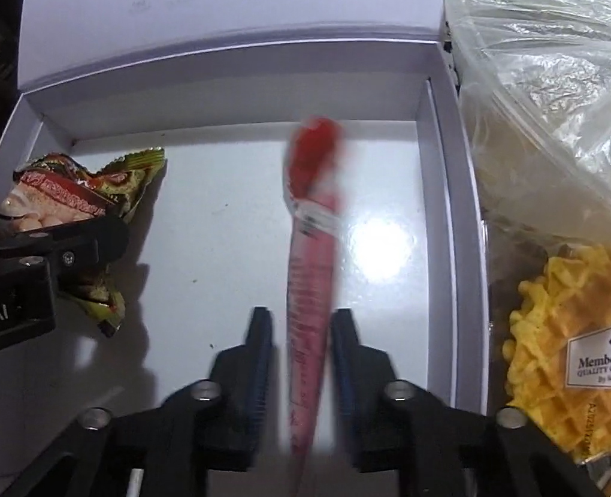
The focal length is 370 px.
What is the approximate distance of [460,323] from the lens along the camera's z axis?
0.370 feet

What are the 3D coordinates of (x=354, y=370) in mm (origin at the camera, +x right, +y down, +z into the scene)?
(12, 30, 86)

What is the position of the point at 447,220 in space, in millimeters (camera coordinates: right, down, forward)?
(51, -9, 126)

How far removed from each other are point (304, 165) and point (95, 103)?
11.9cm

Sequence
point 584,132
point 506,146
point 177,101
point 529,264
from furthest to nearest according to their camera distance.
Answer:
point 177,101
point 529,264
point 506,146
point 584,132

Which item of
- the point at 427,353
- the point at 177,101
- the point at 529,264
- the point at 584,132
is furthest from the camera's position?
the point at 177,101

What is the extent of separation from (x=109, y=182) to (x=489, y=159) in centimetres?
15.4

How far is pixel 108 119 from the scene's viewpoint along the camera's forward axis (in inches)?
7.00

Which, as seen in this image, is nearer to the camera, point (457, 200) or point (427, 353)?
point (457, 200)

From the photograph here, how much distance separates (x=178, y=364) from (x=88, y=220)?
7.4cm

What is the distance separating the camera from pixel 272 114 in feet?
0.571

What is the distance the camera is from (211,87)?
15.7 cm

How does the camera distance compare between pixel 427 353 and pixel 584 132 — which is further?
pixel 427 353

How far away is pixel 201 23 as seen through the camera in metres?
0.128

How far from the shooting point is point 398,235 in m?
0.157

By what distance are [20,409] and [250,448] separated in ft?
0.605

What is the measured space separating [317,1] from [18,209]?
5.66 inches

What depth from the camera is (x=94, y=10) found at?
13.0 cm

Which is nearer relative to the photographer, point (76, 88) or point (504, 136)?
point (504, 136)

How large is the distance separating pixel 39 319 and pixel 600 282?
0.170m

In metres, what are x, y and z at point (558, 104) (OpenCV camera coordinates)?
(0.066, -0.036, 0.074)

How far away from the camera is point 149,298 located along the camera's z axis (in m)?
0.164

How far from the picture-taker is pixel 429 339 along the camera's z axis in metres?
0.144
